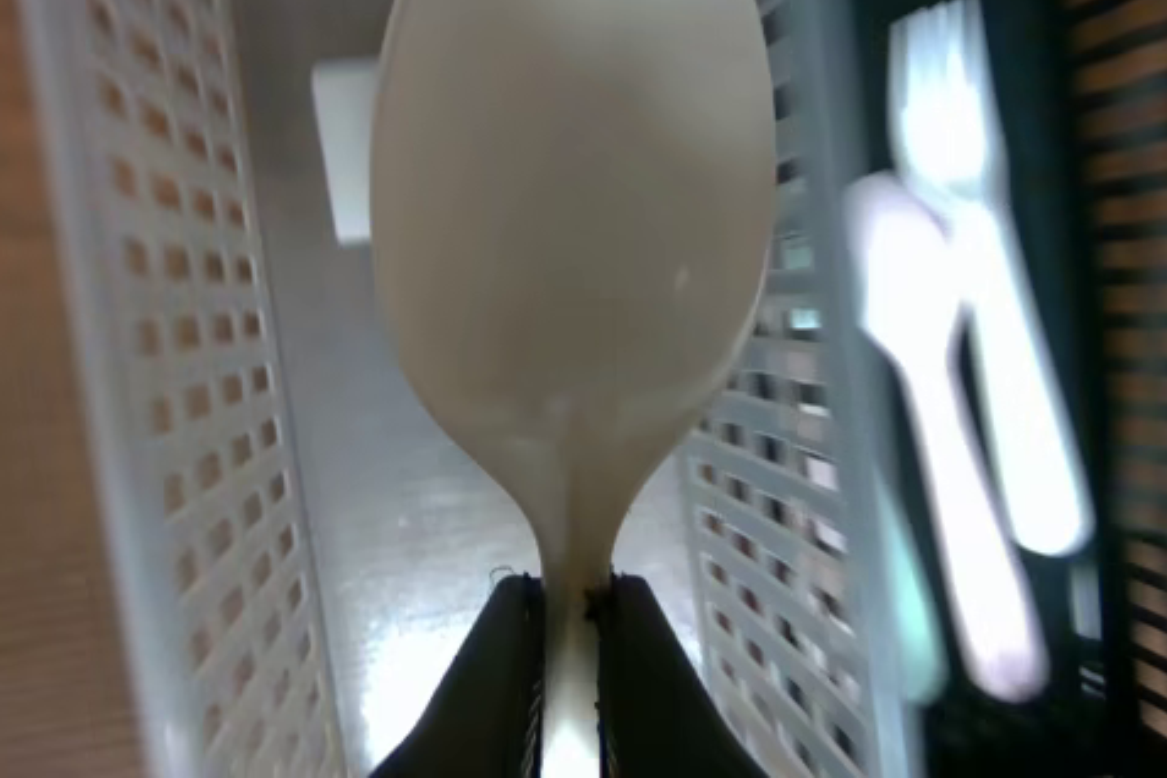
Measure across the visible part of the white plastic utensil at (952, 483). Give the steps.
Physical size ≈ 15.8 cm
Endpoints: (880, 174), (1003, 698)
Apparent size = √((1003 − 880)² + (698 − 174)²) = 538 px
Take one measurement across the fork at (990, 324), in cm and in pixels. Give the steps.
Physical size ≈ 15.8 cm
Endpoints: (921, 11), (1041, 551)
Apparent size = √((1041 − 921)² + (551 − 11)²) = 553 px
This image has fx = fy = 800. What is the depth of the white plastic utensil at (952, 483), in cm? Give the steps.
Distance = focal length × physical size ÷ apparent size = 800 × 15.8 ÷ 538 = 23.5 cm
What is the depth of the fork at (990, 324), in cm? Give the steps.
Distance = focal length × physical size ÷ apparent size = 800 × 15.8 ÷ 553 = 22.9 cm
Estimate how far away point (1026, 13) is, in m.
0.221
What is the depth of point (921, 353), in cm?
22.0
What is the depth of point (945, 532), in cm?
22.5
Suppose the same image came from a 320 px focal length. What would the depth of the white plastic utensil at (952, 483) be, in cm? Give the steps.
Distance = focal length × physical size ÷ apparent size = 320 × 15.8 ÷ 538 = 9.4 cm
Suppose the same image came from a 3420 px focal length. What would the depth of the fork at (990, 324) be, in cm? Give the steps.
Distance = focal length × physical size ÷ apparent size = 3420 × 15.8 ÷ 553 = 97.7 cm
